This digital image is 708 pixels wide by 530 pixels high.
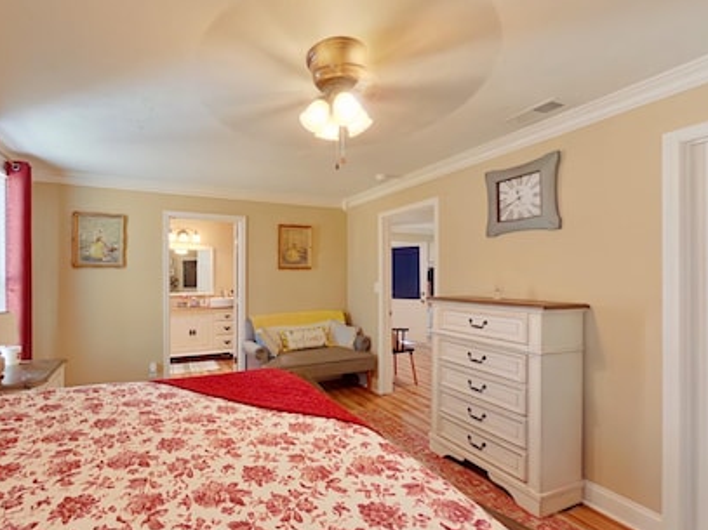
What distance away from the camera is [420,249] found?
7441 mm

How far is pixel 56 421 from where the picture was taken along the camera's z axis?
1.27 meters

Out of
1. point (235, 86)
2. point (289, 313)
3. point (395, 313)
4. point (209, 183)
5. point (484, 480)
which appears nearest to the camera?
point (235, 86)

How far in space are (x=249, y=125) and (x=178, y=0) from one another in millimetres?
1079

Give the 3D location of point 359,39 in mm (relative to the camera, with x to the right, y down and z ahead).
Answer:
(-9, -893, 1559)

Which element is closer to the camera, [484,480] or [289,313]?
[484,480]

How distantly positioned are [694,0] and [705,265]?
3.83 ft

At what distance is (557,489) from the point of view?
7.69 ft

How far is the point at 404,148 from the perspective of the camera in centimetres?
300

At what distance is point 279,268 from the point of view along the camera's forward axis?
4.49 meters

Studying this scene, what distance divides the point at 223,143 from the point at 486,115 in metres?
1.72

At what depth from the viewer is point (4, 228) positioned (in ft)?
8.21

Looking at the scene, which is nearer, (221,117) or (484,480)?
(221,117)

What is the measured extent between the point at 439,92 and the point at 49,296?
3.65 metres

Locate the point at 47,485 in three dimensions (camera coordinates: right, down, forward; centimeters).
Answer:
(-83, 60, 86)

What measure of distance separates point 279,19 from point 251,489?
159 cm

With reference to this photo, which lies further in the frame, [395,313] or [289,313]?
[395,313]

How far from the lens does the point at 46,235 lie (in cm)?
309

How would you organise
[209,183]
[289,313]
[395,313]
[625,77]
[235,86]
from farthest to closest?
[395,313], [289,313], [209,183], [625,77], [235,86]

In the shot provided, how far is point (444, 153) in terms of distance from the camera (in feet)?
10.5

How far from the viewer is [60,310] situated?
10.3ft

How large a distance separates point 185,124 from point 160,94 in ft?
1.25

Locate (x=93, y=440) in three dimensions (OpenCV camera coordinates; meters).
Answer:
(-0.92, 0.62, 1.15)
